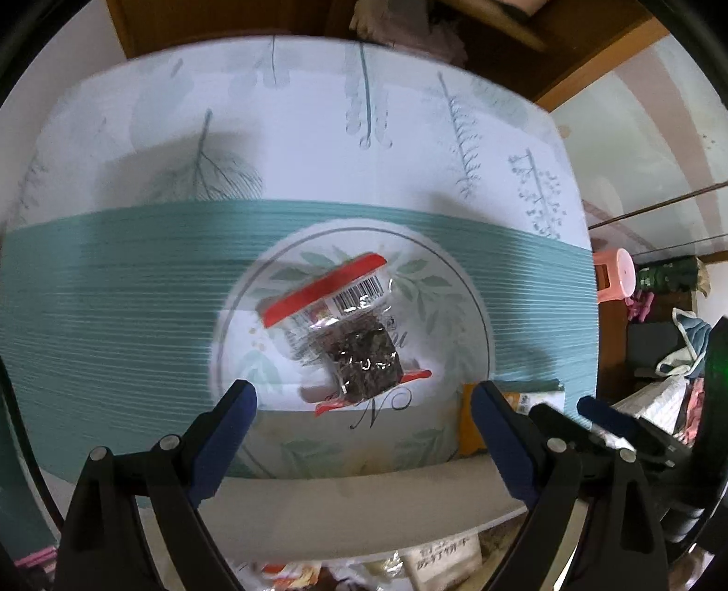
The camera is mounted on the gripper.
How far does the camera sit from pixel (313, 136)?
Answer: Approx. 0.190 m.
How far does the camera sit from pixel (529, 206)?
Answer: Approx. 0.239 m.
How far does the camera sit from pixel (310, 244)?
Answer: Approx. 0.182 m.
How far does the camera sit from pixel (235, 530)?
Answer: Approx. 0.088 m.
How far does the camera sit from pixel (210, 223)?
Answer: Approx. 0.167 m.
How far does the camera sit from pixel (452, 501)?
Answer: Approx. 0.125 m.
